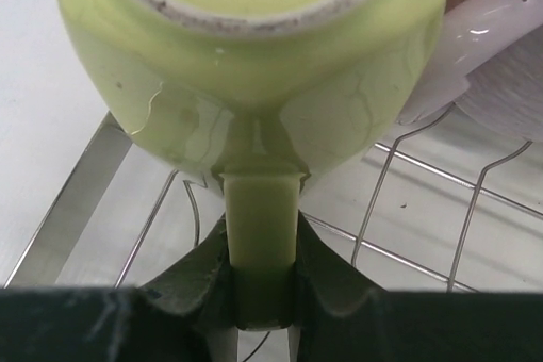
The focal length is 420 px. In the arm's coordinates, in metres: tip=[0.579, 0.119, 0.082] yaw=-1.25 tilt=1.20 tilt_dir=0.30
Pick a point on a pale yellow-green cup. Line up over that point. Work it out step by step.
Pale yellow-green cup: pixel (253, 43)
Spot straight below the gripper: (264, 217)
Error right in the image ~ -0.004 m
Error up in the image ~ 0.001 m
Image right, in the arm's axes = (cos(yaw), sin(yaw)) = (cos(-1.25), sin(-1.25)) = (0.315, -0.949)
Image up, in the arm's axes = (-sin(yaw), cos(yaw)) = (0.949, 0.315)
Move = error right * image right + error up * image up = -0.004 * (0.315, -0.949) + 0.001 * (0.949, 0.315) = (0.000, 0.004) m
Target = tip + move = (0.579, 0.119) + (0.000, 0.004) = (0.579, 0.123) m
Distance to move = sqrt(0.000**2 + 0.004**2) = 0.004 m
Lined up to begin with (within 0.02 m)? 0.004 < 0.02, so yes
